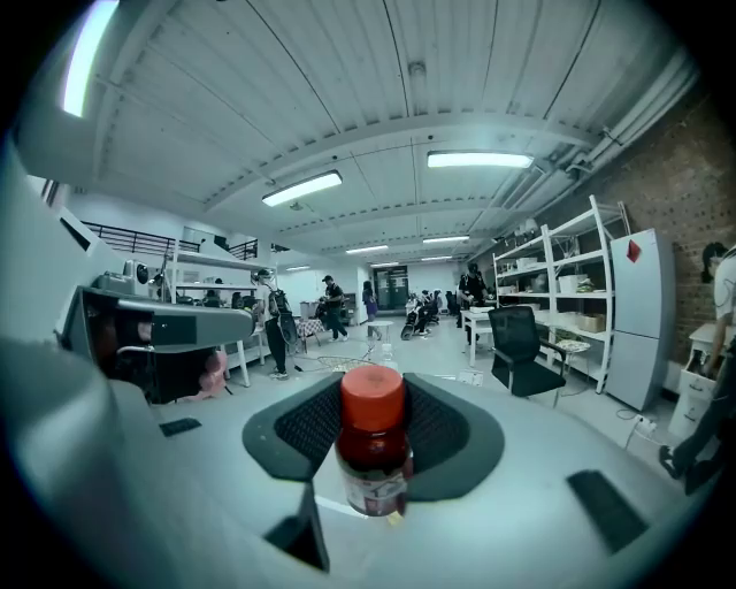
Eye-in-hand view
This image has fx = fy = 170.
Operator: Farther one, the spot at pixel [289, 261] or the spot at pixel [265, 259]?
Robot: The spot at pixel [289, 261]
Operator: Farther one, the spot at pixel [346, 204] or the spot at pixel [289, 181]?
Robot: The spot at pixel [346, 204]
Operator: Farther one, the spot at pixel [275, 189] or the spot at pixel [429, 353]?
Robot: The spot at pixel [429, 353]
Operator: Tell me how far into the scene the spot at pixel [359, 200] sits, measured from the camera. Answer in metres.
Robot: 3.04m
